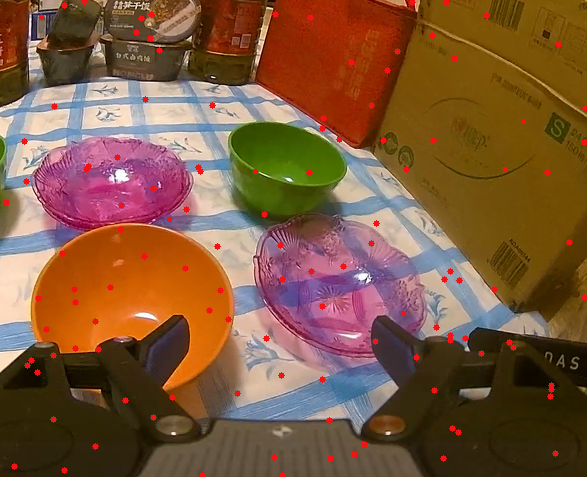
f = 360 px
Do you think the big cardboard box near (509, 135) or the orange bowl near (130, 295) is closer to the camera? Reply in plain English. Between the big cardboard box near (509, 135) and the orange bowl near (130, 295), the lens is nearest to the orange bowl.
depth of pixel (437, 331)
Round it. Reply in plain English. In camera coordinates, pixel (437, 331) has a depth of 15 in.
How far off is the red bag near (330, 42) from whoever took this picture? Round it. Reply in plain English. Relative to the camera, the red bag near (330, 42) sits at a depth of 24 in.
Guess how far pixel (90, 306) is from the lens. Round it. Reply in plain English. Seen from the camera, pixel (90, 306) lies at a depth of 11 in.
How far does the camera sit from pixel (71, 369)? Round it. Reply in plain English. Pixel (71, 369) has a depth from the camera of 3 in.
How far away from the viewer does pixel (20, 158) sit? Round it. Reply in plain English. In this image, the depth of pixel (20, 158) is roughly 16 in.
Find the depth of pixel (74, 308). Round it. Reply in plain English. Pixel (74, 308) appears at a camera distance of 10 in.
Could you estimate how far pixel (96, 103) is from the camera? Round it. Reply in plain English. Along the camera's viewing axis, pixel (96, 103) is 22 in out.
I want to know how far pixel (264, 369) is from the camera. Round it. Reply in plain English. The camera is separated from pixel (264, 369) by 12 in.
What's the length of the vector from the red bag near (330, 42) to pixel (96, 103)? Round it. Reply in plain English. Measured point to point, the red bag near (330, 42) and pixel (96, 103) are 18 in apart.
